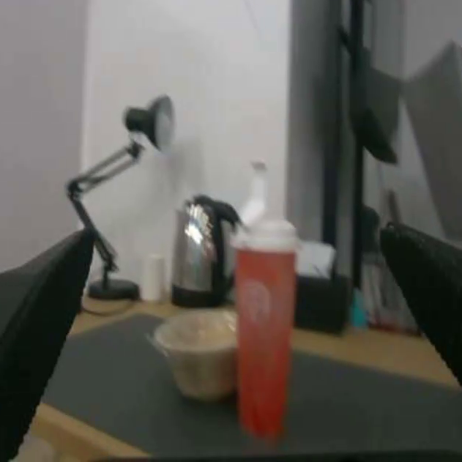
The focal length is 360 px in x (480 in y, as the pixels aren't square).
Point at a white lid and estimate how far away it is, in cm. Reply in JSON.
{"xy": [271, 236], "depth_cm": 40.8}
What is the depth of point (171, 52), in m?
1.193
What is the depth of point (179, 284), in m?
0.977
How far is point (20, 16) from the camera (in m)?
1.238
